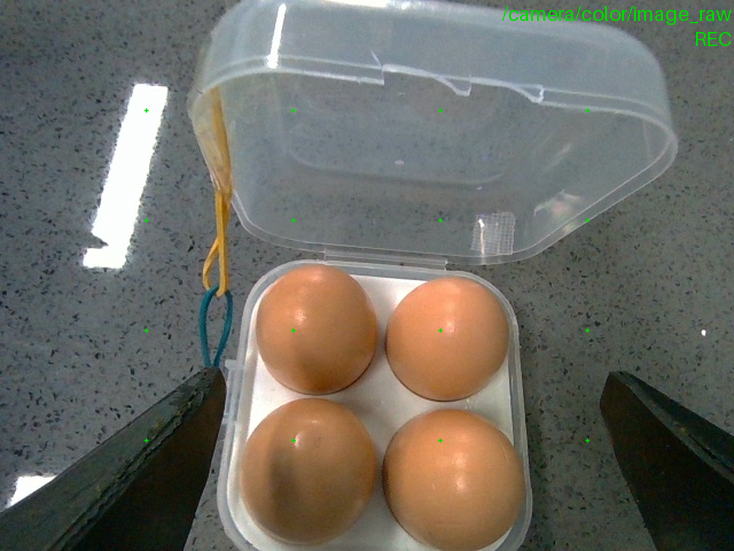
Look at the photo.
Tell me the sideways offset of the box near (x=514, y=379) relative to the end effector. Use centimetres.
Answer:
Just about 4.4 centimeters to the right.
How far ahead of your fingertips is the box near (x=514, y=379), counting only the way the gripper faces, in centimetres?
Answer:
I'd say 4.7 centimeters.
